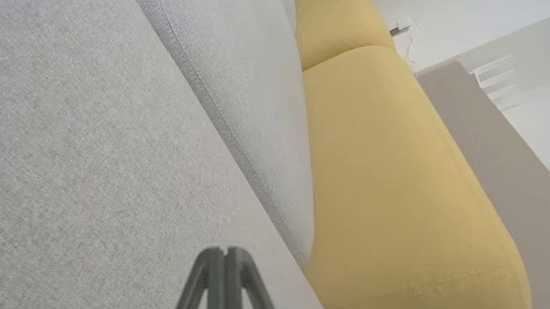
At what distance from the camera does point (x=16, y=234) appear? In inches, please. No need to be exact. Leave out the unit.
7
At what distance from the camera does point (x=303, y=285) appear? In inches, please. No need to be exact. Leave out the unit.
21
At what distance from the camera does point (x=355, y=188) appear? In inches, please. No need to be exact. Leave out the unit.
40
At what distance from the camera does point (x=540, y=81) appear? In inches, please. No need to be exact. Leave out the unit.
78
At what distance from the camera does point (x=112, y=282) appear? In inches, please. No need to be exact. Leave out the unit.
8
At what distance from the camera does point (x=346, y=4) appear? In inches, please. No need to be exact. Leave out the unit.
82
